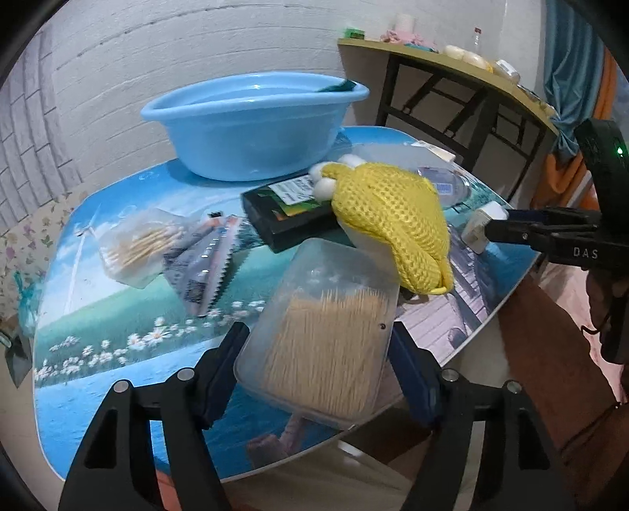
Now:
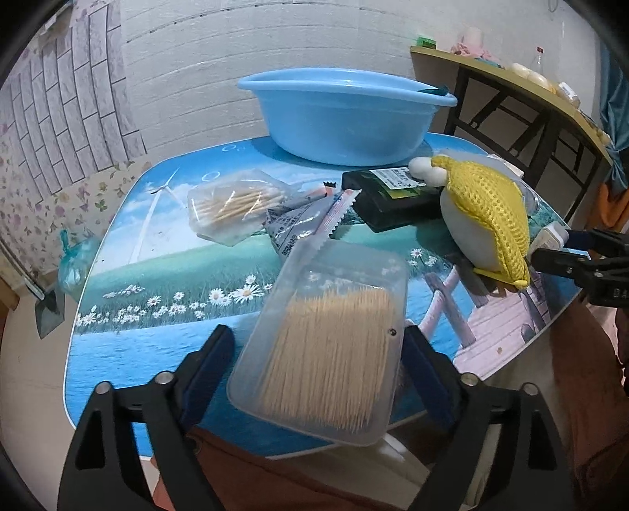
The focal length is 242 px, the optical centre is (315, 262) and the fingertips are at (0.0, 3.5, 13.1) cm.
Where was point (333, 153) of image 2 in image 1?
[239, 170]
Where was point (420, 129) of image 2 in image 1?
[329, 130]
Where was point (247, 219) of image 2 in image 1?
[152, 260]
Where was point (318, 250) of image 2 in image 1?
[215, 285]
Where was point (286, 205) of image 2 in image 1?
[180, 245]
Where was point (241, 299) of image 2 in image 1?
[153, 342]
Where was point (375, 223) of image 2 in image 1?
[272, 245]
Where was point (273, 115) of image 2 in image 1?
[178, 141]
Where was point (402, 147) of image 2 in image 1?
[311, 151]
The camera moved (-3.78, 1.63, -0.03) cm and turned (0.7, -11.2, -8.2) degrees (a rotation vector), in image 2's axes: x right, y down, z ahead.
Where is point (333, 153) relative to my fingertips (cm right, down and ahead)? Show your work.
In image 1: (239, 170)
Lens distortion: too large to triangulate
Depth by eye ≈ 21.9 cm
Right of the camera ≈ 1.7 cm
Down from the camera ≈ -10.7 cm
Offset = (right, down, depth) - fingertips = (1.7, -10.7, 21.9) - (0.0, 3.5, 13.1) = (1.7, -14.2, 8.8) cm
If I closed now, would that point be between the fingertips? no
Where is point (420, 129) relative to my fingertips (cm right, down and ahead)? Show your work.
In image 1: (329, 130)
Lens distortion: too large to triangulate
Depth by eye ≈ 20.7 cm
Right of the camera ≈ 10.9 cm
Down from the camera ≈ -13.9 cm
Offset = (right, down, depth) - fingertips = (10.9, -13.9, 20.7) - (0.0, 3.5, 13.1) = (10.9, -17.4, 7.6) cm
If I closed now, would that point be between the fingertips? no
